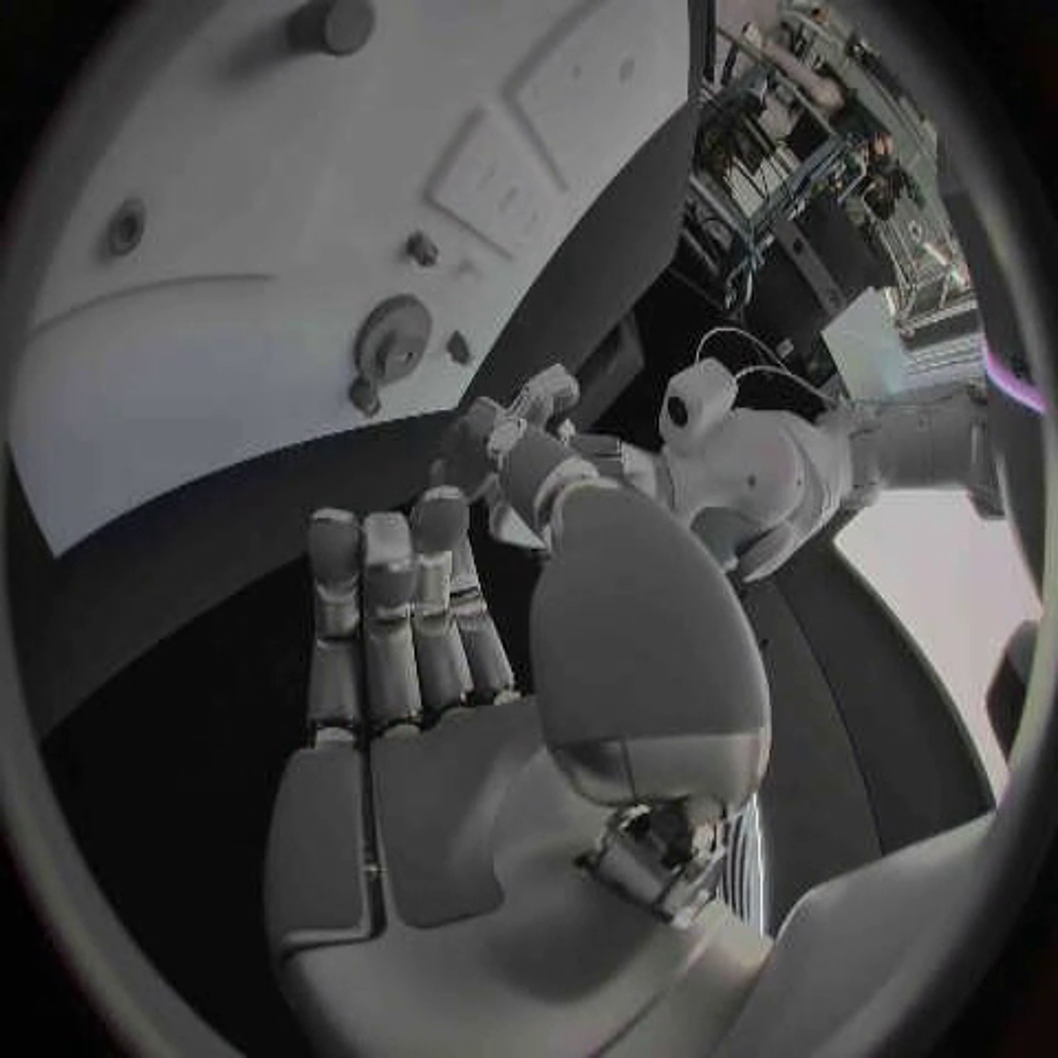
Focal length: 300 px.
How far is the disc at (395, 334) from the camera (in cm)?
17.9
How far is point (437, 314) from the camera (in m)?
0.209
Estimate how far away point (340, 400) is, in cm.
19.2
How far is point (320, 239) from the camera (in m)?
0.097
